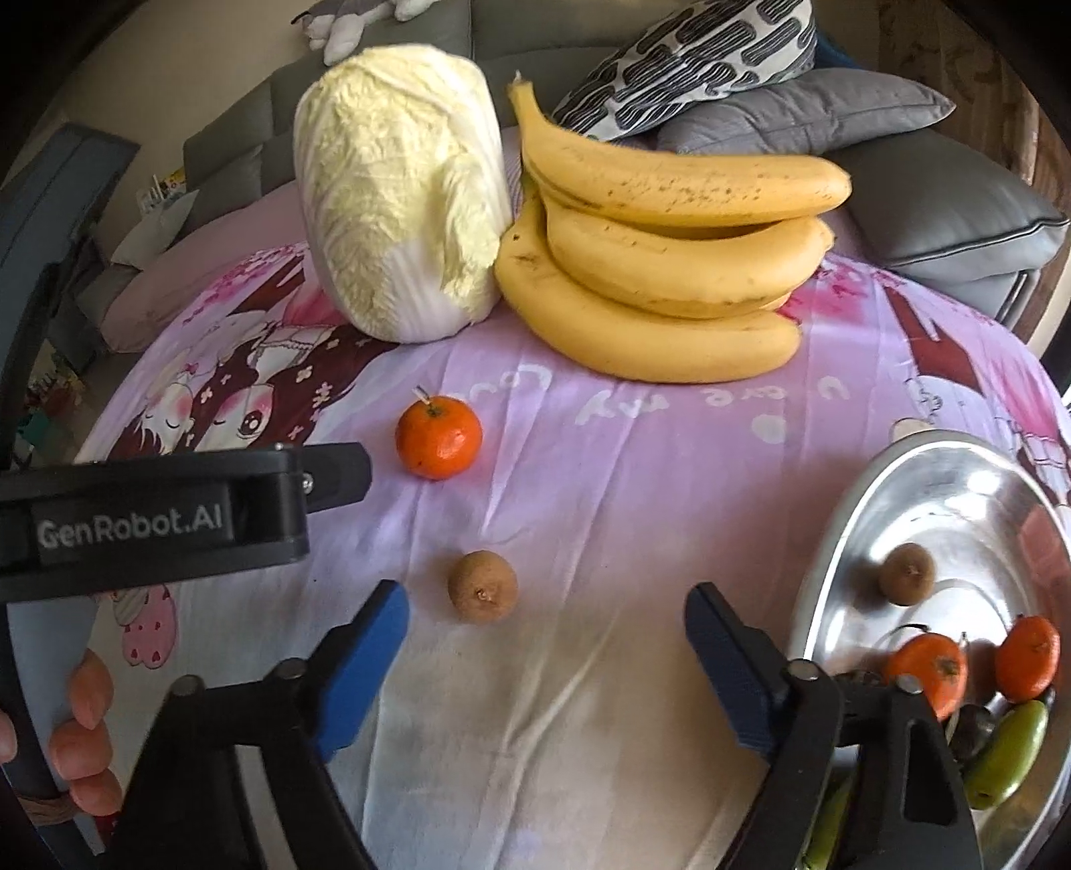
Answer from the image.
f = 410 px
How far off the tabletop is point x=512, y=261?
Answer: 1.9 inches
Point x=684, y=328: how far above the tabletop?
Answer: 0.9 inches
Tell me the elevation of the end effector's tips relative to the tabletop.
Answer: 0.7 inches
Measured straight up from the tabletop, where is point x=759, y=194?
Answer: 3.4 inches
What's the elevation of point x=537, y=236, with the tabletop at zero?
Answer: 2.2 inches
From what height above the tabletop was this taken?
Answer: 5.7 inches
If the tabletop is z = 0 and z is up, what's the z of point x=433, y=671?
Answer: 0.0 inches
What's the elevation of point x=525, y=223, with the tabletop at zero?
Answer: 2.4 inches
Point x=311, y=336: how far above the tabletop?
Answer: 0.0 inches
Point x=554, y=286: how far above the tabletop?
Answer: 1.5 inches
